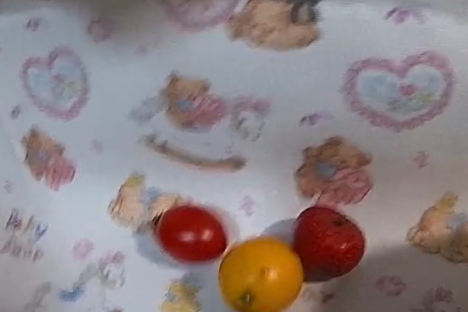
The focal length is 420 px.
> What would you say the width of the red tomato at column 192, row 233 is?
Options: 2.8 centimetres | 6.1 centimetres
2.8 centimetres
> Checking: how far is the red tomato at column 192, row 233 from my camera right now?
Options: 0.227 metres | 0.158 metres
0.158 metres
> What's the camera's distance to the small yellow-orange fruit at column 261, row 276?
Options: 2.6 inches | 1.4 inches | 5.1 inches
5.1 inches
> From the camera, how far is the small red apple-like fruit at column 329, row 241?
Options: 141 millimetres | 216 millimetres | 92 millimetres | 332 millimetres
141 millimetres
